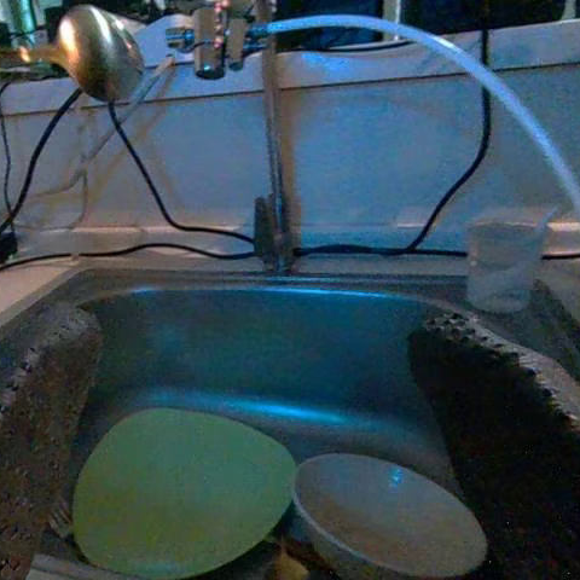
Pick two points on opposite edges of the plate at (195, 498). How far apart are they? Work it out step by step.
Actual size ≈ 21.6 cm
Edge pixels: (78, 477), (282, 514)
Size in pixels = sqrt((282 - 78)^2 + (514 - 477)^2) = 207 px
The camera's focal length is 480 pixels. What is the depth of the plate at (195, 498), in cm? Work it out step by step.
Distance = focal length * actual size / size in pixels = 480 * 21.6 / 207 = 50.1 cm
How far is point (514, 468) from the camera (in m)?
0.071
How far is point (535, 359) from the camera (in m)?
0.073
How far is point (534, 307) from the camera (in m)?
0.431
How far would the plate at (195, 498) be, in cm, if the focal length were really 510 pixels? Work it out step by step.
Distance = focal length * actual size / size in pixels = 510 * 21.6 / 207 = 53.2 cm
